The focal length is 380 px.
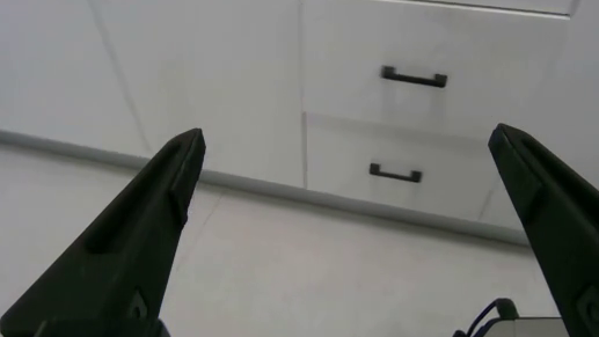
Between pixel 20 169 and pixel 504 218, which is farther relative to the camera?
pixel 20 169

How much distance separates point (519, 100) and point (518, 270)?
1.350 feet

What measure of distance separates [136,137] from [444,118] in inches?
27.15

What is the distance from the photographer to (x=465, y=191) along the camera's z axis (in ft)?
2.368

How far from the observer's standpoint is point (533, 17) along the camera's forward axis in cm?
49.0

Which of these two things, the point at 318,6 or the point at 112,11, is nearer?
the point at 318,6

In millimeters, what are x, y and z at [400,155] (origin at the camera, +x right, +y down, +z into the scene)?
(192, -24, 708)

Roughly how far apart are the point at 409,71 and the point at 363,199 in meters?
0.318

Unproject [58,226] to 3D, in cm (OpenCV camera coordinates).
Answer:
(-57.8, 13.9, 95.2)

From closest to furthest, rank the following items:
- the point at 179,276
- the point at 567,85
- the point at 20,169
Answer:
the point at 567,85, the point at 179,276, the point at 20,169

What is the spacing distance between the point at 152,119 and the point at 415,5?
603mm

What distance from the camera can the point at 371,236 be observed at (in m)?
0.864

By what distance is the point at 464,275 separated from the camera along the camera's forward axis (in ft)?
2.584

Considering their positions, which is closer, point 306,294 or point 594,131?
point 594,131

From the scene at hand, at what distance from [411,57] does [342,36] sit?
11.3 centimetres

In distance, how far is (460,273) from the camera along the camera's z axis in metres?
0.790

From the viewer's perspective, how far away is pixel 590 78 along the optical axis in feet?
1.715

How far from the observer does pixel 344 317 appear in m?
0.741

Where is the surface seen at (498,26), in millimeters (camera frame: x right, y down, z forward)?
(279, -199, 509)

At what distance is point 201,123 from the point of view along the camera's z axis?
81.4 centimetres

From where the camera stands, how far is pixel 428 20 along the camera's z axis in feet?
1.747

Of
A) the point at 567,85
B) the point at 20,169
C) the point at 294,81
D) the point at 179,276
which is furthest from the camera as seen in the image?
the point at 20,169

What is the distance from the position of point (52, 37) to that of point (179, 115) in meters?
0.289
